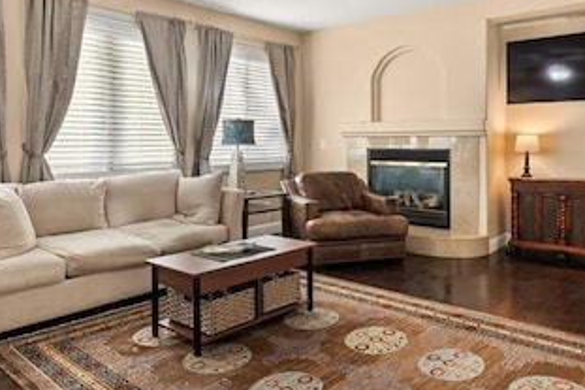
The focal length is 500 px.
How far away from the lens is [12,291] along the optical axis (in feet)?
10.5

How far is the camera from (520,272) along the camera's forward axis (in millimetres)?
4810

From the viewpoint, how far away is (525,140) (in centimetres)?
538

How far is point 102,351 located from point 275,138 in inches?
169

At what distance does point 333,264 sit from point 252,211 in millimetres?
1318

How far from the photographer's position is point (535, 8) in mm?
4993

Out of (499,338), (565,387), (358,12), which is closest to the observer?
(565,387)

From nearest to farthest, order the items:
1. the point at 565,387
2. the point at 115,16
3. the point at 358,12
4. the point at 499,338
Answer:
the point at 565,387 < the point at 499,338 < the point at 115,16 < the point at 358,12

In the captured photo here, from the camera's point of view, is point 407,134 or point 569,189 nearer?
point 569,189

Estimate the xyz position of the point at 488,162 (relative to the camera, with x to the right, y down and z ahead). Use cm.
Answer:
(216, -38, 549)

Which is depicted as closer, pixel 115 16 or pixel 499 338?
pixel 499 338

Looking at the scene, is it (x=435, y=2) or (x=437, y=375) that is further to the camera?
(x=435, y=2)

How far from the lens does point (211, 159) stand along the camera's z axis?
6.06m

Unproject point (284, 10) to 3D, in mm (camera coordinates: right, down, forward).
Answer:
(-89, -2256, 5851)

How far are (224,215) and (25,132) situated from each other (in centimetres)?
187

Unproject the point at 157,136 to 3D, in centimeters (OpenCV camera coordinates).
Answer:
(-147, -66, 539)

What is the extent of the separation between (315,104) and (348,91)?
2.04 ft

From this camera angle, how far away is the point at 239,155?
6.09 meters

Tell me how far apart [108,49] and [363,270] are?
131 inches

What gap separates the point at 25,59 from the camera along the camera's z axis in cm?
419

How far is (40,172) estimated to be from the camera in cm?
433

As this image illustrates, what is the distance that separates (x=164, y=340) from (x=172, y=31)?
3427 mm

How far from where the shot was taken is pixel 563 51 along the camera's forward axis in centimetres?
519
